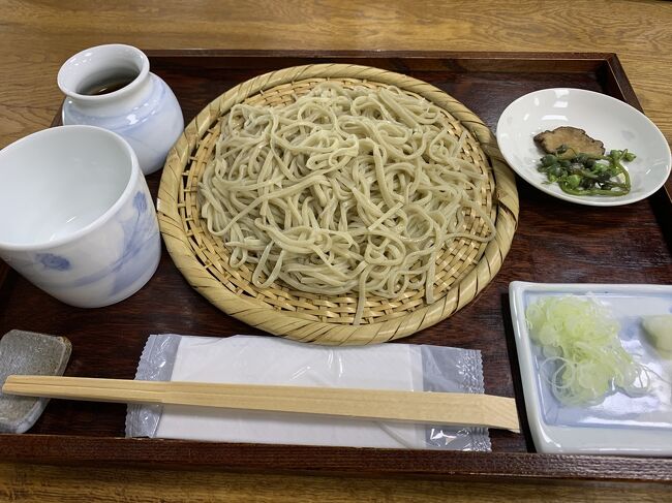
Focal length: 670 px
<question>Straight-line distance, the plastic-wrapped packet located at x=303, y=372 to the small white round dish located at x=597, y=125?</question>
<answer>Approx. 24.2 cm</answer>
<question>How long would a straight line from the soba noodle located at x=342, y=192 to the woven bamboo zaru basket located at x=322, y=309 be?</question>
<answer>Approx. 6.6 cm</answer>
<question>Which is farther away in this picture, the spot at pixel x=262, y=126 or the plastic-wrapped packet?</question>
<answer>The spot at pixel x=262, y=126</answer>
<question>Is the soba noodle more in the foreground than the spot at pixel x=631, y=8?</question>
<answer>Yes</answer>
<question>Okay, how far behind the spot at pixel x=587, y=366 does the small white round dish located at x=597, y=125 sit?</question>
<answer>Approx. 10.6 cm</answer>
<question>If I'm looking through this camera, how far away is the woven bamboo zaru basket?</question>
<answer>Approx. 34.2 cm</answer>
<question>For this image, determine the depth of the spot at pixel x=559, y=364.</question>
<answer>Approx. 31.7 cm</answer>
